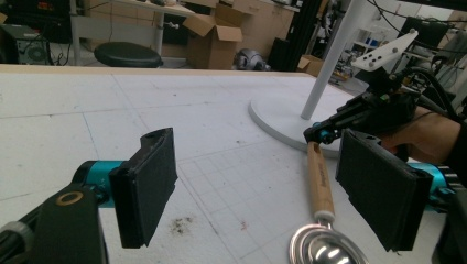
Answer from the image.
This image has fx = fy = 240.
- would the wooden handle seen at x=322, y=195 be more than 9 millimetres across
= Yes
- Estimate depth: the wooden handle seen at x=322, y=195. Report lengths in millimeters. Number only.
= 248
